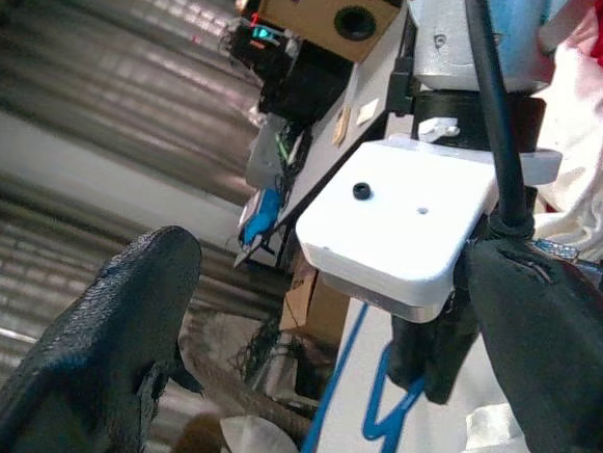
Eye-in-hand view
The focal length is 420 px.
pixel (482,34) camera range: 11.8 centimeters
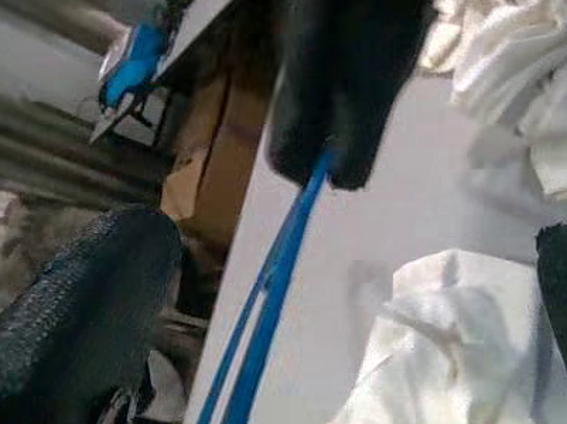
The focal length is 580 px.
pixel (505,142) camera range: 34.6 centimeters
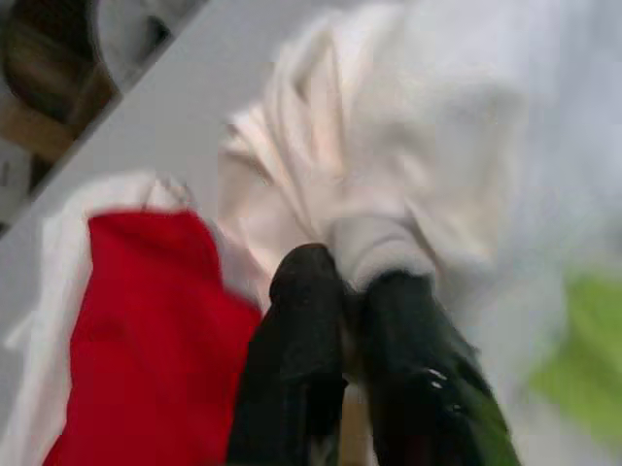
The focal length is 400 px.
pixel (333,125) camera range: 11.3 centimeters
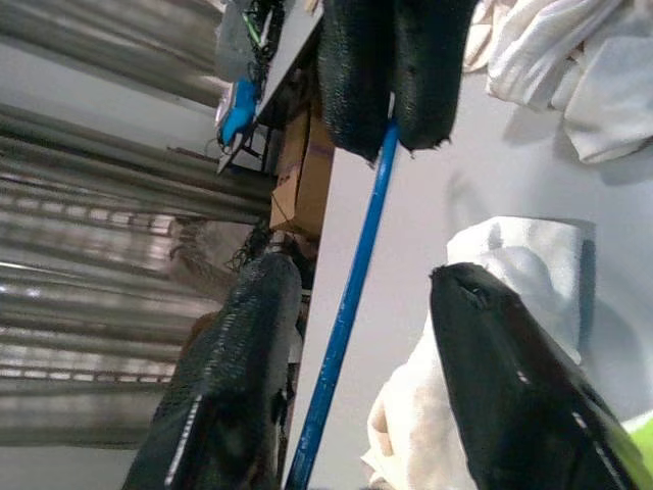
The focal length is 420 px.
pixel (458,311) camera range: 8.3 centimeters
